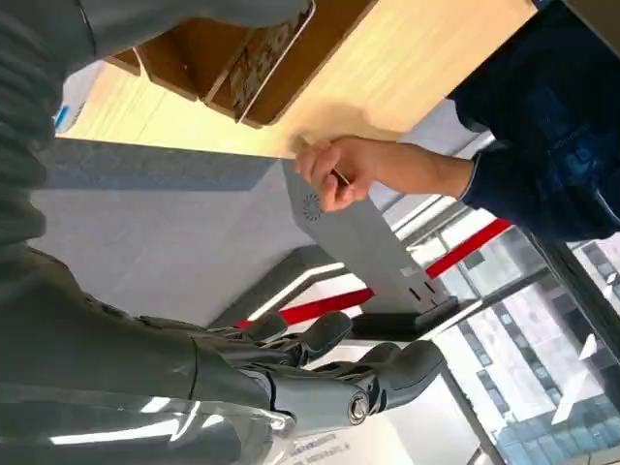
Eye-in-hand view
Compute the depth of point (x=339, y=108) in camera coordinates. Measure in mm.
478 mm

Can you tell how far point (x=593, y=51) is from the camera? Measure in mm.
581 mm

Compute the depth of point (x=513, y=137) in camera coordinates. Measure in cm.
68.5 cm

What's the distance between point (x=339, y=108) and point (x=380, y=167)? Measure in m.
0.118 m

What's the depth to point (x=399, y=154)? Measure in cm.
58.2 cm

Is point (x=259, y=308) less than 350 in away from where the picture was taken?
yes

